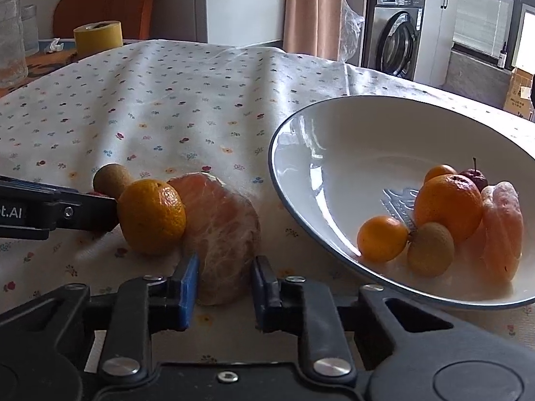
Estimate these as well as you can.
Prompt: To bring the white bowl at column 338, row 153 to the fruit at column 150, row 209, is the motion to the right or to the left in the image?
1. right
2. left
Response: 2. left

Prompt: From what you can see, is the fruit at column 150, row 209 too wide to fit between fingers opened to 0.05 m?
1. No
2. Yes
Response: 1. No

